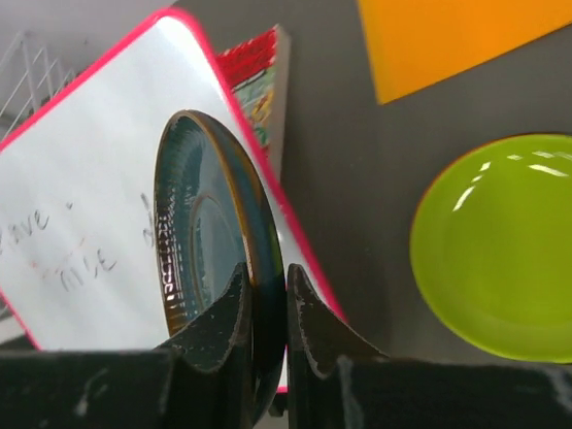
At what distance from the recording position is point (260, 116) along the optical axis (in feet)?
1.45

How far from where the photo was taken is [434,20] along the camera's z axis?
1.212 feet

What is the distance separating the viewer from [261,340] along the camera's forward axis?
0.08m

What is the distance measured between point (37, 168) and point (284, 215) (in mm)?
243

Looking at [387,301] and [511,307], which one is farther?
[387,301]

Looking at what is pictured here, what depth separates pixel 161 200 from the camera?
0.750ft

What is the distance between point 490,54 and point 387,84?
0.294 ft

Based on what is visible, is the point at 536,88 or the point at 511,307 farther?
the point at 536,88

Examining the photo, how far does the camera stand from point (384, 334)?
0.33 metres

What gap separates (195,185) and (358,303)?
20.6 cm

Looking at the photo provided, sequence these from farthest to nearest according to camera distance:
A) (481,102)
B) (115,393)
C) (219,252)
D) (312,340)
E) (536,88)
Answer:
1. (481,102)
2. (536,88)
3. (219,252)
4. (312,340)
5. (115,393)

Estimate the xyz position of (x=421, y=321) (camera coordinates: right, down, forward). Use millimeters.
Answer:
(107, 84, 318)

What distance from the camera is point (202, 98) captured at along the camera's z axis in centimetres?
26.1

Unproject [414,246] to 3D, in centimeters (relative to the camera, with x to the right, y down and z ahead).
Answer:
(9.7, 2.5, 30.5)

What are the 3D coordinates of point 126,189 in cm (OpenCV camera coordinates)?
(-12.8, -2.0, 32.2)

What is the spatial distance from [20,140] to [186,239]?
0.777 ft

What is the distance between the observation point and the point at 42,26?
0.67m

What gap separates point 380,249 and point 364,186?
61 mm

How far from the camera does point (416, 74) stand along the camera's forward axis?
0.37m

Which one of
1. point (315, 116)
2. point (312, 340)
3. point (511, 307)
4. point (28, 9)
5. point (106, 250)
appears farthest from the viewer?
point (28, 9)

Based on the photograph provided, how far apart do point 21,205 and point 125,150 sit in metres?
0.17

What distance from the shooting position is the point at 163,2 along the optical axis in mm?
642

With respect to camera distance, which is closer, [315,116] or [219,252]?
[219,252]
